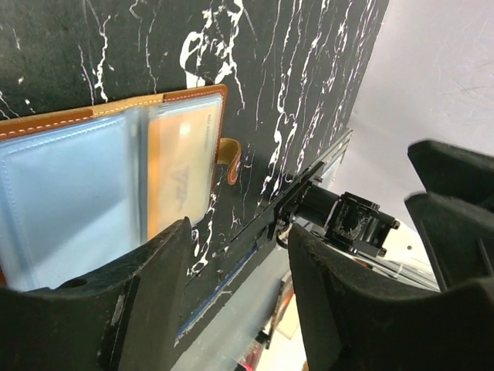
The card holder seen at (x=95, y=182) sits 0.135 m from the camera.
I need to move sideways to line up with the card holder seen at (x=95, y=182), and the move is 0.064 m to the left.
